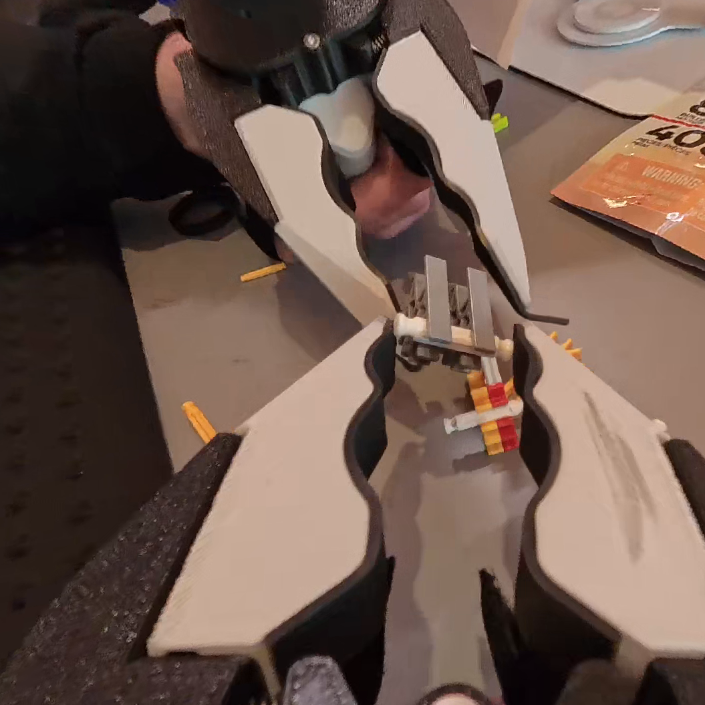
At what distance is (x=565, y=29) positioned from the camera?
38.2cm

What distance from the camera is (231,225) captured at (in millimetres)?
365

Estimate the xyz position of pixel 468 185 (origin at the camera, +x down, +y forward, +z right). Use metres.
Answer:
(-0.054, 0.177, 0.040)

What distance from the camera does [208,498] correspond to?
0.086 metres

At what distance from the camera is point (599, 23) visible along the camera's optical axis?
1.190 ft

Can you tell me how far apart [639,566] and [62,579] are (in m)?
0.205

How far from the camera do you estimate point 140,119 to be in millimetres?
332

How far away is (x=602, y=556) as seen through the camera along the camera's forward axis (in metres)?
0.066

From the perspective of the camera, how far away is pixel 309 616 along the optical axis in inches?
2.58

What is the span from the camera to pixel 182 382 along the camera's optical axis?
11.22 inches

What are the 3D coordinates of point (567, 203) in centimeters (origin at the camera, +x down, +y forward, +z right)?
(-7.9, 27.6, 11.6)

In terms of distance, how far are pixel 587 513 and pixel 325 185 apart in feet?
0.474

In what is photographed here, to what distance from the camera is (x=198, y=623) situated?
0.222 ft

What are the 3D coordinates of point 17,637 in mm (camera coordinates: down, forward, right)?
(96, 200, -108)
